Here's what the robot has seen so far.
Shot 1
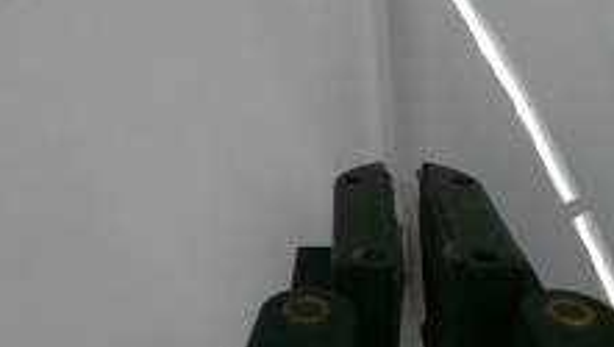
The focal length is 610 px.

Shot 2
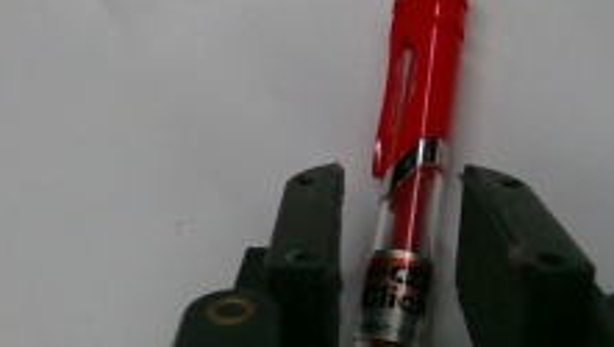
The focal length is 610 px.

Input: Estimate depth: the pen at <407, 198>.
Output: 3.7 inches.
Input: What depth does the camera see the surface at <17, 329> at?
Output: 4.6 inches.
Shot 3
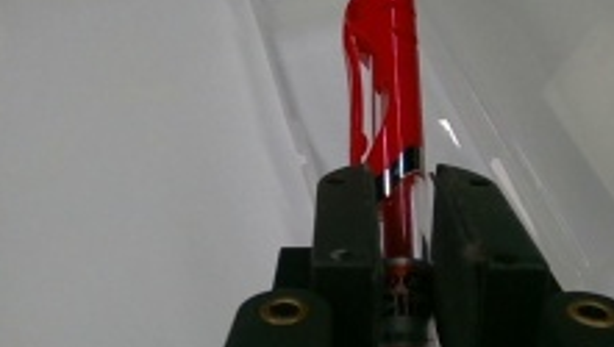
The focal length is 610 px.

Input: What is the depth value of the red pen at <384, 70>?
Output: 4.1 inches.
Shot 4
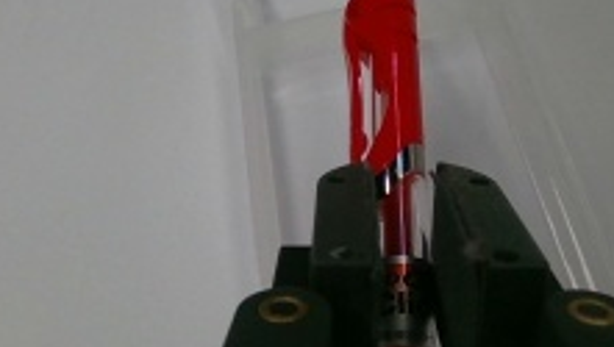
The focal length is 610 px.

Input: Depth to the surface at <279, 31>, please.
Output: 7.6 inches.
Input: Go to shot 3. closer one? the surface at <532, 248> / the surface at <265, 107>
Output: The surface at <532, 248>.
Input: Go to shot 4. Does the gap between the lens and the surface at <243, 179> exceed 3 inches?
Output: Yes.
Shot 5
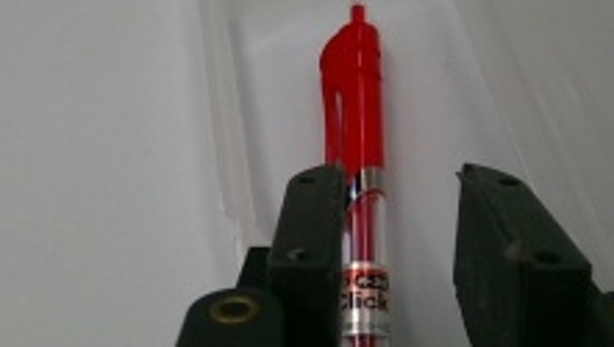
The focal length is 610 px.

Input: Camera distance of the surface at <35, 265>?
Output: 6.3 inches.
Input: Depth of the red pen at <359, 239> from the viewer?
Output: 4.7 inches.
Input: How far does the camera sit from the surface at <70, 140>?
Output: 6.9 inches.
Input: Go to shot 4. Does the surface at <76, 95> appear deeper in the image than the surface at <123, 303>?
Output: Yes.
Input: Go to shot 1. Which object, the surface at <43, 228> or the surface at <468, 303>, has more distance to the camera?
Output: The surface at <43, 228>.
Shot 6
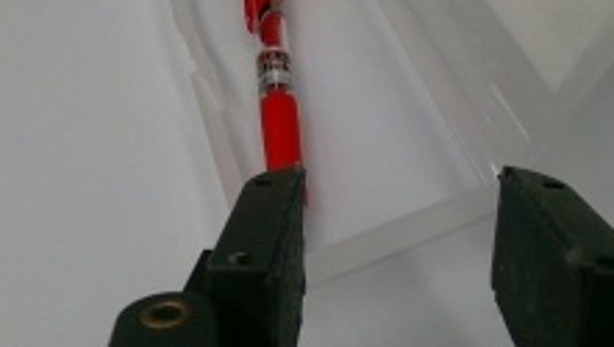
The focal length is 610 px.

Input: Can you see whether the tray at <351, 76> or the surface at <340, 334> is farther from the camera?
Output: The tray at <351, 76>.
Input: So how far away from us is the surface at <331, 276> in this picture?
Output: 6.6 inches.
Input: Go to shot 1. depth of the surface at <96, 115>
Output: 5.1 inches.
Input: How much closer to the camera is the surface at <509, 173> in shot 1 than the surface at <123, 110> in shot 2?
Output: 0.9 inches.
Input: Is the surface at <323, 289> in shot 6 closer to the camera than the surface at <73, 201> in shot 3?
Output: Yes.
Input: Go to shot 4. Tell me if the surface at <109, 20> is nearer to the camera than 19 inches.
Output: Yes.
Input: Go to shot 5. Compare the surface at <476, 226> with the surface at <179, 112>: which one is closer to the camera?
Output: The surface at <476, 226>.
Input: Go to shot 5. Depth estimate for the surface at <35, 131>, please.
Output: 7.1 inches.
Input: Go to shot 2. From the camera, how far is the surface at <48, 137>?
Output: 5.3 inches.
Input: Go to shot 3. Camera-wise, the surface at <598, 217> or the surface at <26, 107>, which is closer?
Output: The surface at <598, 217>.
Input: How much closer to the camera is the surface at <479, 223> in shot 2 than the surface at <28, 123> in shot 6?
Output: 5.6 inches.
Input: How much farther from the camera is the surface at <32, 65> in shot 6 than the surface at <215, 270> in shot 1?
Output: 4.7 inches.
